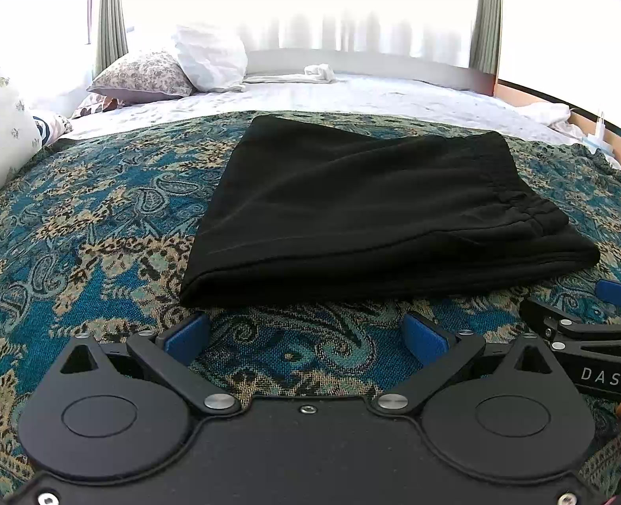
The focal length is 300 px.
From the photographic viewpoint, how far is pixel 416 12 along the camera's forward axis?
116.8 centimetres

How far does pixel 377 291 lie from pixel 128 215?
0.217 m

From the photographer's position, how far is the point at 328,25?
1220 millimetres

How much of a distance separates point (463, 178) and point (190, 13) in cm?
168.4

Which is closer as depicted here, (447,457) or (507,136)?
(447,457)

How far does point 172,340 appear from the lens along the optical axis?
9.7 cm

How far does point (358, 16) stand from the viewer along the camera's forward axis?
1197 mm

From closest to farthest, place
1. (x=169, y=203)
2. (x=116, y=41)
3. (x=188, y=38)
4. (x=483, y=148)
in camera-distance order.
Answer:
1. (x=169, y=203)
2. (x=483, y=148)
3. (x=188, y=38)
4. (x=116, y=41)

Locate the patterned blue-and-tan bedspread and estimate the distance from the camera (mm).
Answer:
[104, 217], 224 mm

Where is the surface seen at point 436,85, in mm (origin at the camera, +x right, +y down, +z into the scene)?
(696, -914, 1335)

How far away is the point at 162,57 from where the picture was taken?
803 mm

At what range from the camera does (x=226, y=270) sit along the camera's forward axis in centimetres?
14.3

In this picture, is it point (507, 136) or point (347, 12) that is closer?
point (507, 136)

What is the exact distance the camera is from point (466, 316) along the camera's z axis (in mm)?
152

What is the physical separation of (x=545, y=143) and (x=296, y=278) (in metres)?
0.736

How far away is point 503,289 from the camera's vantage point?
167mm

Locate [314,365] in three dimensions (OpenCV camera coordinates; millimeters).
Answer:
(2, 52, 130)

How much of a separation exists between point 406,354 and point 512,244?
0.371 ft
